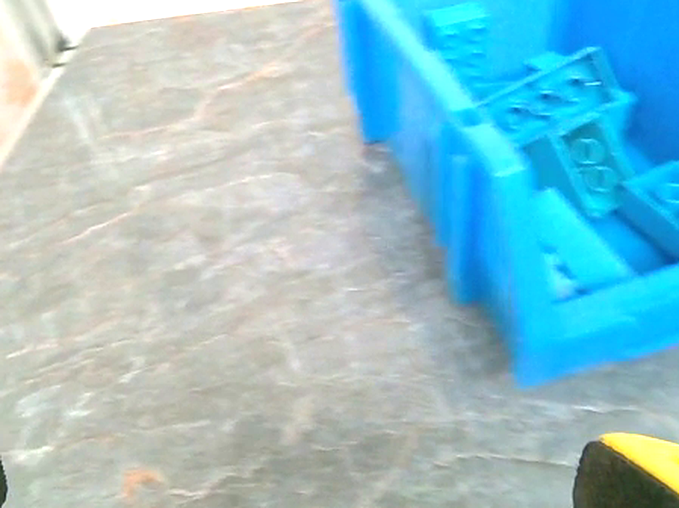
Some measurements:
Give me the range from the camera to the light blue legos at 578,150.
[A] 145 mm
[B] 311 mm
[B]
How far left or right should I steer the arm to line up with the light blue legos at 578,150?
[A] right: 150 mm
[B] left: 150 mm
[A]
